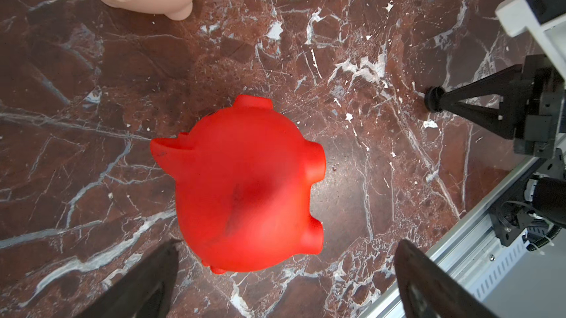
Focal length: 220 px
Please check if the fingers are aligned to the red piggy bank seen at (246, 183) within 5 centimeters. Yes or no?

Yes

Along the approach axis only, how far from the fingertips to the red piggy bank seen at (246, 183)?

1.6 inches

